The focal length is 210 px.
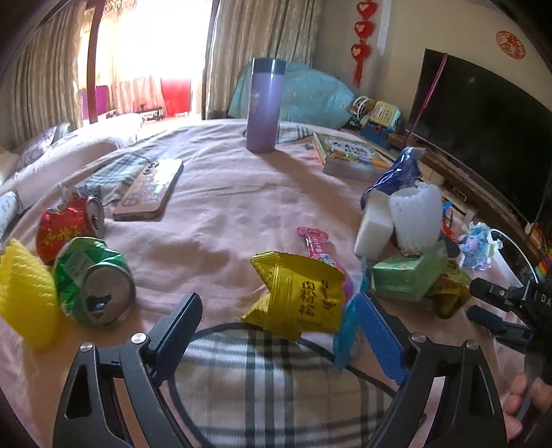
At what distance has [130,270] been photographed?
0.564ft

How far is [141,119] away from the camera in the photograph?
4.800 ft

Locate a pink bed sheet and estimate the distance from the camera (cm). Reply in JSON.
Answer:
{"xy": [214, 221], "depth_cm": 23.9}

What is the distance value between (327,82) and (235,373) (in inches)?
77.42

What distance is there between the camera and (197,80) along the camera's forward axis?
2.408 metres

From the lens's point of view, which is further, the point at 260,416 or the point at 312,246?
the point at 312,246

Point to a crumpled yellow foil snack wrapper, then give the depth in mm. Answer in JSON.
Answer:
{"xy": [300, 296], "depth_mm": 131}

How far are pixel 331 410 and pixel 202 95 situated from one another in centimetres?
247.2

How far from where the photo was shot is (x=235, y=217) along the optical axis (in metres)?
0.249

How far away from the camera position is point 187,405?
0.100 m

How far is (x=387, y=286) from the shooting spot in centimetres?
17.8

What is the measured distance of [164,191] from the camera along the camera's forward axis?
266mm

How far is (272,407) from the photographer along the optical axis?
0.109 meters

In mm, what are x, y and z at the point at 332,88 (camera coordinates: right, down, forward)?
(444, -1217, 1409)

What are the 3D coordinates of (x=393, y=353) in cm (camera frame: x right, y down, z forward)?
(4.5, 4.6, 6.5)

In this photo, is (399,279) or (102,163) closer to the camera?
(399,279)

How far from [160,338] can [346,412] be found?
0.135 m

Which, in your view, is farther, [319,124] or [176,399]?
[319,124]

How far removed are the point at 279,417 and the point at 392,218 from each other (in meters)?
0.198
